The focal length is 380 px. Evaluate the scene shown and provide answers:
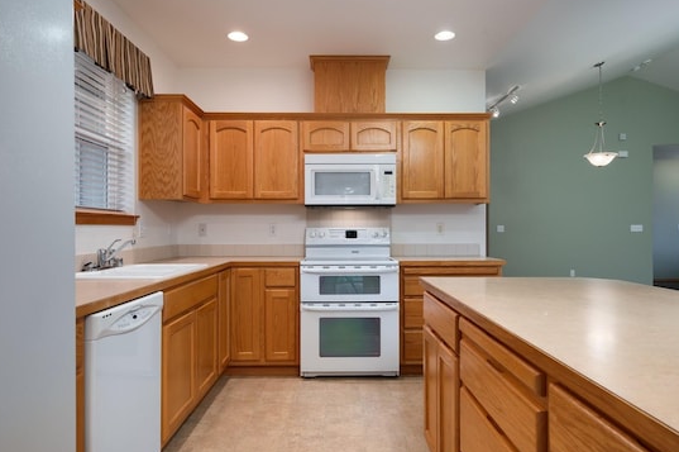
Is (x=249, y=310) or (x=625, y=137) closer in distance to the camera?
(x=249, y=310)

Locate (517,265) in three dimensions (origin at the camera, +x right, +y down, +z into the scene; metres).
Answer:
(2.89, 0.64, 6.05)

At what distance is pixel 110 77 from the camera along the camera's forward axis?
249cm

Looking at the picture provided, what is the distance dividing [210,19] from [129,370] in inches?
94.0

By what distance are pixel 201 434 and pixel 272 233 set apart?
185 centimetres

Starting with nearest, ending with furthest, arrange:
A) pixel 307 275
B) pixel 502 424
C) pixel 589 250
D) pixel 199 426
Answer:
pixel 502 424, pixel 199 426, pixel 307 275, pixel 589 250

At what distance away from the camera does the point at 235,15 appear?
268 centimetres

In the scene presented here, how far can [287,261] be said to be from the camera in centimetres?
306

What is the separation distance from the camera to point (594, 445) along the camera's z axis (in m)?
0.61

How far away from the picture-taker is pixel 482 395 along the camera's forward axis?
110 centimetres

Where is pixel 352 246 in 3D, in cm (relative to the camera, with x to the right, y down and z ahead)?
(12, 19, 341)

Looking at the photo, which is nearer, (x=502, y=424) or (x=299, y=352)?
(x=502, y=424)

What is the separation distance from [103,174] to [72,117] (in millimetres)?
1593

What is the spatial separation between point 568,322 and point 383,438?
1506mm

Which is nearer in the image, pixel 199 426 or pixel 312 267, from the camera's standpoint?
pixel 199 426

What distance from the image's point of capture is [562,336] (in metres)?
0.86

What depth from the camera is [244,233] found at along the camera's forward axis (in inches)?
143

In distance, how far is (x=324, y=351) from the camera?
9.77 ft

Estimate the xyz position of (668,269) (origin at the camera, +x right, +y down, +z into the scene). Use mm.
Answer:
(7073, 929, 7990)

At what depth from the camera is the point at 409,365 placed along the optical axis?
303cm

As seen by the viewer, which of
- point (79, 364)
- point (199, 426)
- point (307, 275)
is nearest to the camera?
point (79, 364)

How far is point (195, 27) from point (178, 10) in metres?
0.23

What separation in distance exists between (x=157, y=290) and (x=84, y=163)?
1117 mm
